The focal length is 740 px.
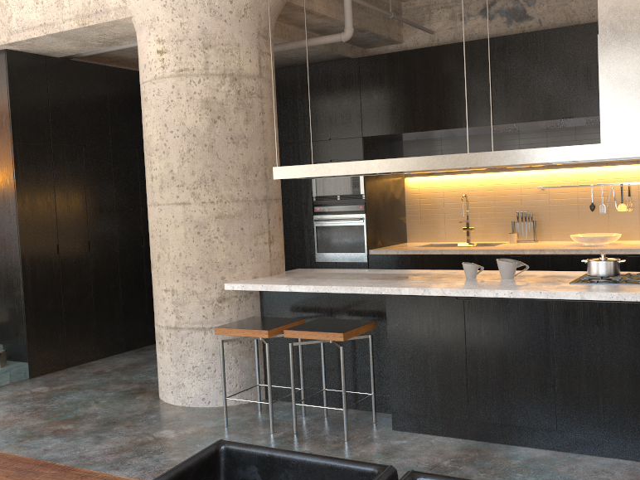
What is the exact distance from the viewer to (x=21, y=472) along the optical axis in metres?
2.33

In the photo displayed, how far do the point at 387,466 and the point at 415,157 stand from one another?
9.51ft

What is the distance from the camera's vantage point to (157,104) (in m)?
5.63

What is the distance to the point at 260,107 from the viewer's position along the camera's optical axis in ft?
18.8

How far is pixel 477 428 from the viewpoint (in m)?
4.52

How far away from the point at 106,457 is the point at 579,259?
14.6 ft

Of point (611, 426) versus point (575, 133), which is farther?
point (575, 133)

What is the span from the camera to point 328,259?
27.0ft

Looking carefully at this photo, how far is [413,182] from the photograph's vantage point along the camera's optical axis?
8.70 meters

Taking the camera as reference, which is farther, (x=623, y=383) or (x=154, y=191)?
(x=154, y=191)

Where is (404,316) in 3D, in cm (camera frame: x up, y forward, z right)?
(-49, 472, 54)

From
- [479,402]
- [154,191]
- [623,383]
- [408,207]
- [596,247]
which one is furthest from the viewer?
[408,207]

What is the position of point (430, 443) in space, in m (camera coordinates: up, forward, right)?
(-1.26, 4.54, 0.69)

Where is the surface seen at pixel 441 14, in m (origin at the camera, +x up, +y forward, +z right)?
(2.59, 8.36, 1.40)

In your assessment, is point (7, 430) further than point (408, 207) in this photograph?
No

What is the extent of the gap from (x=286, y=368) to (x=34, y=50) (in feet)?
12.6

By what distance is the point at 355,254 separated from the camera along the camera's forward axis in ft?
26.3

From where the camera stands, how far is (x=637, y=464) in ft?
13.1

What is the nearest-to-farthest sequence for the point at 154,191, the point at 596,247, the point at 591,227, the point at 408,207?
the point at 154,191
the point at 596,247
the point at 591,227
the point at 408,207

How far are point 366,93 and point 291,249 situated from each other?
6.51 feet

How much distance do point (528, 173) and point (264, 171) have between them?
3.50 meters

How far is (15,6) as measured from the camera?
6454 millimetres

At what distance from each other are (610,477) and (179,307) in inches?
129
